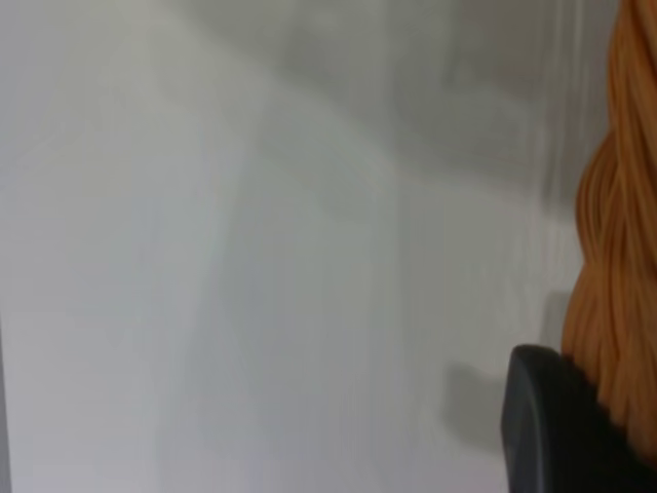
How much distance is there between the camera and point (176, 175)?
0.855ft

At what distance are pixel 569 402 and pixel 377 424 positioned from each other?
131mm

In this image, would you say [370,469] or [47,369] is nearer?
[370,469]

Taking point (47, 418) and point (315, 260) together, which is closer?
point (315, 260)

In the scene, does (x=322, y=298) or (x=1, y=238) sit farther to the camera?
(x=1, y=238)

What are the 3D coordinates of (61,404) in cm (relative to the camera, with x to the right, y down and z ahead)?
(-13.2, 7.2, 30.6)

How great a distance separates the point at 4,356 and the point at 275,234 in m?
0.18

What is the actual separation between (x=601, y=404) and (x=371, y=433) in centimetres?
13.5

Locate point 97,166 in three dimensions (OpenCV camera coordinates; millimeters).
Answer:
(-105, -39, 280)

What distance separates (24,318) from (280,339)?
148 mm

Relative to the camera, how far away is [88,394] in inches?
11.69

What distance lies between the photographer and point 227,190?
0.25 m

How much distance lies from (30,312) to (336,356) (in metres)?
0.17

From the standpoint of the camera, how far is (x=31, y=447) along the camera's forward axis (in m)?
0.32

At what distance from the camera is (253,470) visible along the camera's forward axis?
255 mm

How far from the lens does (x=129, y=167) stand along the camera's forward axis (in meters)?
0.27

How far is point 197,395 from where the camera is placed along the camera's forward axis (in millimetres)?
269

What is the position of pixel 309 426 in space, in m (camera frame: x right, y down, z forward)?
(-0.010, 0.067, 0.243)

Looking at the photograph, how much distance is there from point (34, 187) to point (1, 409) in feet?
0.39

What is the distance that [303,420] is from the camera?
24.4cm

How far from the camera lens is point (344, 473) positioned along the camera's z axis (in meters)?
0.24
